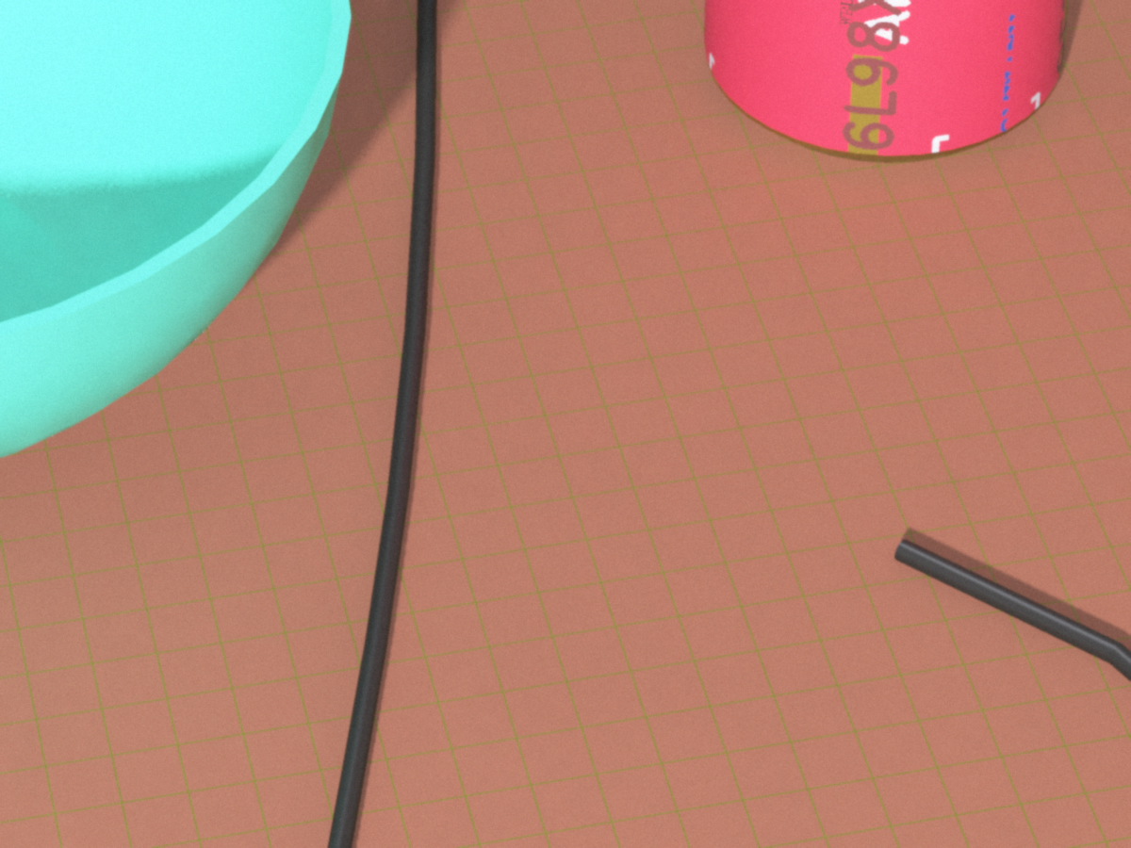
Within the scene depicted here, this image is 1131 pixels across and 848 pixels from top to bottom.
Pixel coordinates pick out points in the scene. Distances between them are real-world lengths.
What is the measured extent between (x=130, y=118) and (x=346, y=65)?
5.2 centimetres

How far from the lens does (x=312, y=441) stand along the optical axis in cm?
78.1

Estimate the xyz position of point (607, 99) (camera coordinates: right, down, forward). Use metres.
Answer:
(0.008, -0.059, 0.850)

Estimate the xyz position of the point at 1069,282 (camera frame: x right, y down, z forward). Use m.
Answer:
(0.088, -0.025, 0.811)

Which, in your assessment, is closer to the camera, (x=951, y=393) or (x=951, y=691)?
(x=951, y=691)

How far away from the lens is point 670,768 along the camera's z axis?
72.4 centimetres

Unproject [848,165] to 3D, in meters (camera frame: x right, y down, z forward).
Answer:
(0.051, -0.047, 0.836)

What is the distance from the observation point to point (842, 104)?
0.824m

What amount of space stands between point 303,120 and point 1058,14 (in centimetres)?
15.9

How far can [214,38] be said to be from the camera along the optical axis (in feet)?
2.669

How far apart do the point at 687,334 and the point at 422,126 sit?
0.071 metres

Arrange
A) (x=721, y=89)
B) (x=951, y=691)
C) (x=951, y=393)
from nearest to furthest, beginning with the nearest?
(x=951, y=691) → (x=951, y=393) → (x=721, y=89)

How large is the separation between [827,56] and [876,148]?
0.84 inches

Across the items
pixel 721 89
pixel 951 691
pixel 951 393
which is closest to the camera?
pixel 951 691

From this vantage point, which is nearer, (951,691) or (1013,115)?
(951,691)

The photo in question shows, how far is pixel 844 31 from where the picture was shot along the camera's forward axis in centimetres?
81.3

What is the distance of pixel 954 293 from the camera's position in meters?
0.809

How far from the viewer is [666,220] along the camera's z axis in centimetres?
82.4

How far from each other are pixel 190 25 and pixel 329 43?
0.065 m

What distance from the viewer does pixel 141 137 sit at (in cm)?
82.0

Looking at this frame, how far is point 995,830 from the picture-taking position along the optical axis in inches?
28.13

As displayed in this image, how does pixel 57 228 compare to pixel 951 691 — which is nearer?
pixel 951 691

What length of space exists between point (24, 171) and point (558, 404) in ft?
0.363
